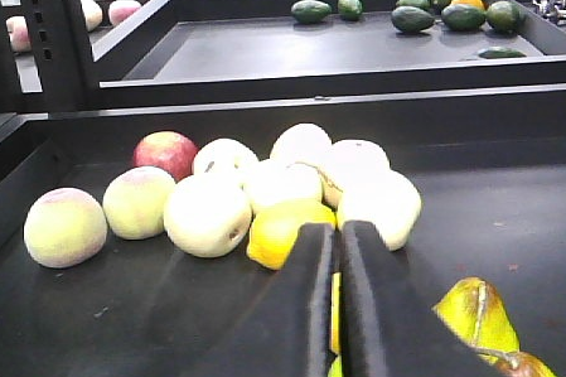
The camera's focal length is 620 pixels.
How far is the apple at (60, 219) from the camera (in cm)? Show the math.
True size ≈ 7.9 cm
Opposite edges: (51, 190), (76, 263)
Size in the image = √((76 - 51)² + (263 - 190)²) = 77 px
Distance from the camera = focal length · true size / size in the image = 620 · 7.9 / 77 = 63.6 cm
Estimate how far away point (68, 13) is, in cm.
85.5
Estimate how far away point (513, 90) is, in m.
0.83
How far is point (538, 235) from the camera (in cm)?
63.5
